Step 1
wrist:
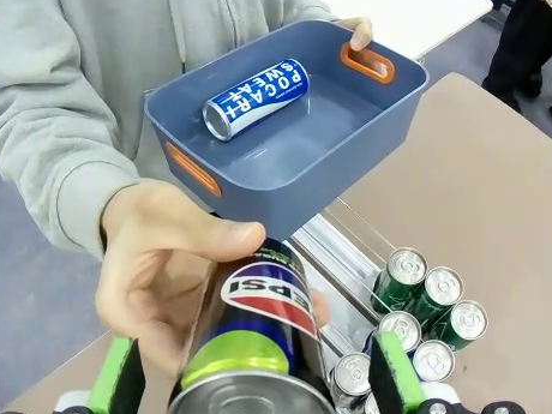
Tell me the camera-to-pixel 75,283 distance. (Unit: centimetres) 158.2 cm from the camera.
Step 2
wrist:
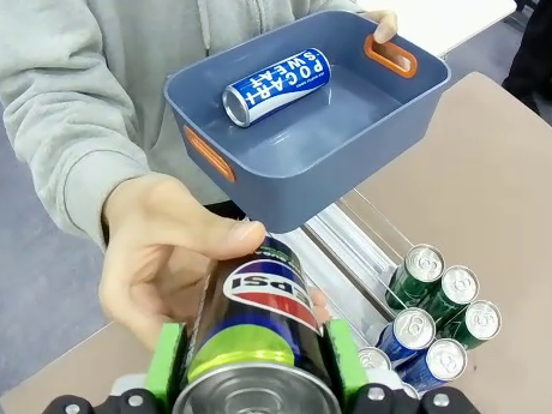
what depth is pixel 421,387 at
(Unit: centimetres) About 49.6 cm.
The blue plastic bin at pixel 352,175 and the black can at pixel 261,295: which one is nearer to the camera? Closer: the black can
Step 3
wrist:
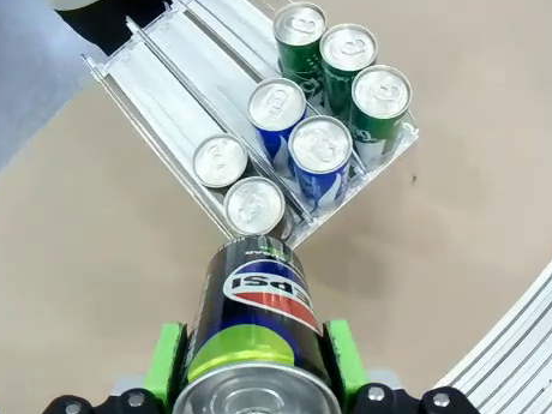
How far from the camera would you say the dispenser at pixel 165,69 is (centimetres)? Roughly 54.9 cm from the viewpoint.
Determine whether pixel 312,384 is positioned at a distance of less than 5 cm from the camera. no
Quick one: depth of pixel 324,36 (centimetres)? Approximately 37.5 cm.
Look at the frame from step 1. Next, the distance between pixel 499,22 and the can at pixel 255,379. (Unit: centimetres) 329.9 cm or so.
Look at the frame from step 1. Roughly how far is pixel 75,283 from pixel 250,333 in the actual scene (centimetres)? It's about 168.5 cm.
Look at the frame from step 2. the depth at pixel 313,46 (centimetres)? The camera is 54.0 cm from pixel 313,46.
